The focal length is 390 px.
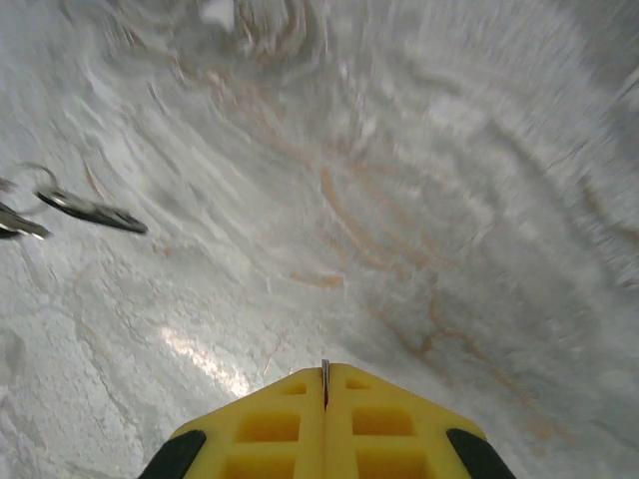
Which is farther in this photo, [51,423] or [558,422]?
[51,423]

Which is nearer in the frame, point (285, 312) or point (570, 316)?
point (570, 316)

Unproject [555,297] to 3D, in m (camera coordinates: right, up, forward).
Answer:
(0.090, -0.022, 0.148)

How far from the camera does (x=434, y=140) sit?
16.6cm

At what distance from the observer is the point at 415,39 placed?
17.4cm

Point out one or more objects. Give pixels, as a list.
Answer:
- ring (38,177)

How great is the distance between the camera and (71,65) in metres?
0.222

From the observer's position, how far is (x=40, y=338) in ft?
0.674

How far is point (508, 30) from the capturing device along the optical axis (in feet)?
0.539

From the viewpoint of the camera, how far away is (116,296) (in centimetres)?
19.7

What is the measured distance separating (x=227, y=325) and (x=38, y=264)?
0.389ft

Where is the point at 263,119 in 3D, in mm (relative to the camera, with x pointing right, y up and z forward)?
(-28, 58, 188)

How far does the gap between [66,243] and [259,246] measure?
112 millimetres

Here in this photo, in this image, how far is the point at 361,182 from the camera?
0.565ft

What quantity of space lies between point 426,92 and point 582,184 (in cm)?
7.3

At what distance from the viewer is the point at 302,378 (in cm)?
8.4

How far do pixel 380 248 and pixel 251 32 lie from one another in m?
0.128
